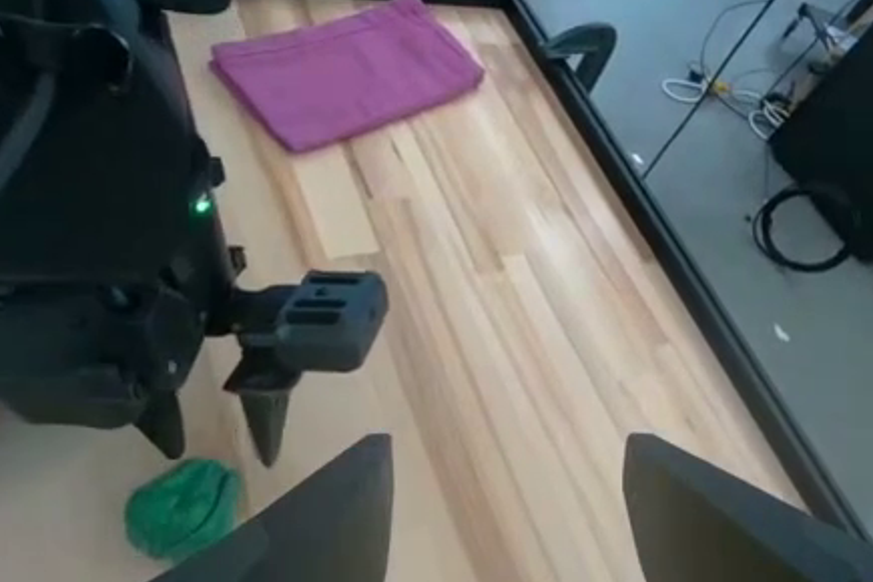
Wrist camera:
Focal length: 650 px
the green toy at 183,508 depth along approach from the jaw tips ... 17 cm
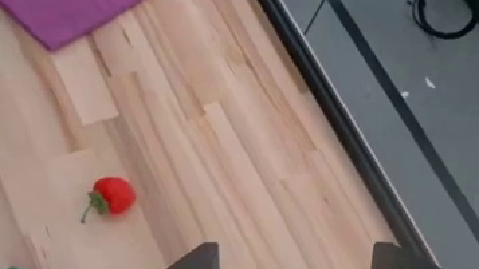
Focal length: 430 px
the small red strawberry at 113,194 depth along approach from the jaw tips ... 30 cm
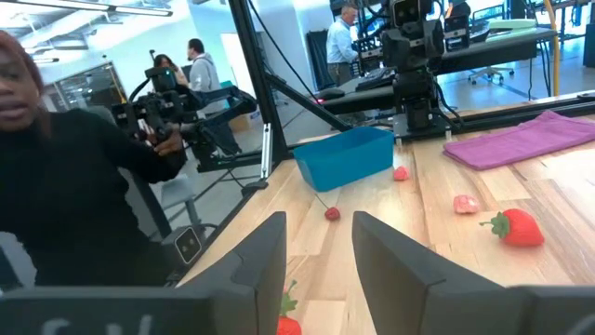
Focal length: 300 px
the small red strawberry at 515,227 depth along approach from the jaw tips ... 18 cm
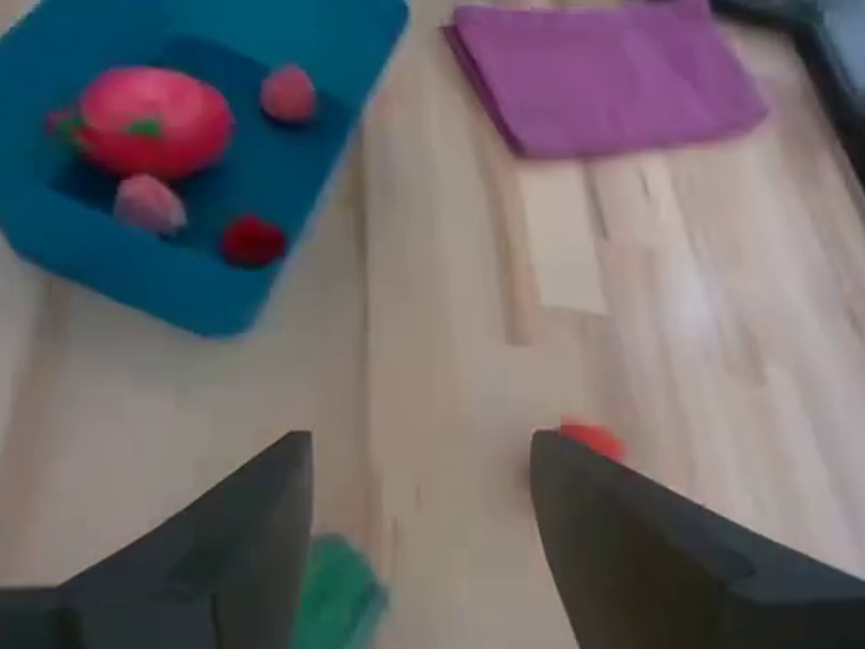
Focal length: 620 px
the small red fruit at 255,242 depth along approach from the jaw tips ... 17 cm
